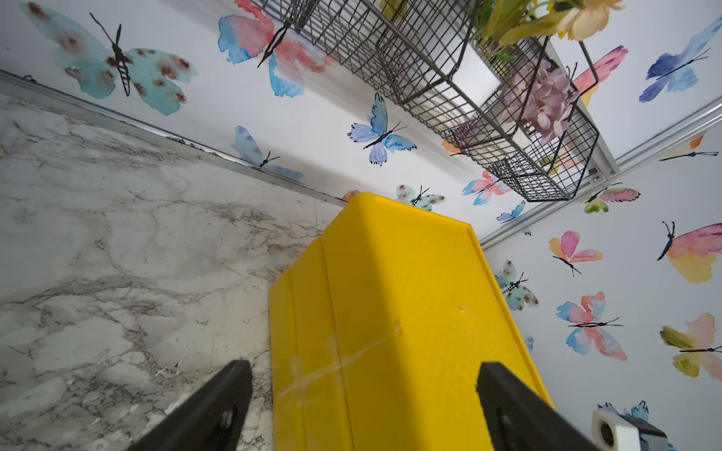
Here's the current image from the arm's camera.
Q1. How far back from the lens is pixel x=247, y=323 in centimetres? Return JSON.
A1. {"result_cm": 31.8}

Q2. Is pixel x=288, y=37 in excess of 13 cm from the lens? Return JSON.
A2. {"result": true}

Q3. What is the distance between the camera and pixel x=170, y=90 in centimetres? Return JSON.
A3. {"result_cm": 34.7}

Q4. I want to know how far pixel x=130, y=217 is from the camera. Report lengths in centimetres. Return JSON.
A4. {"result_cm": 29.4}

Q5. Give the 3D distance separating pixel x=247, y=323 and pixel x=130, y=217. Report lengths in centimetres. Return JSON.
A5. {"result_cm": 17.8}

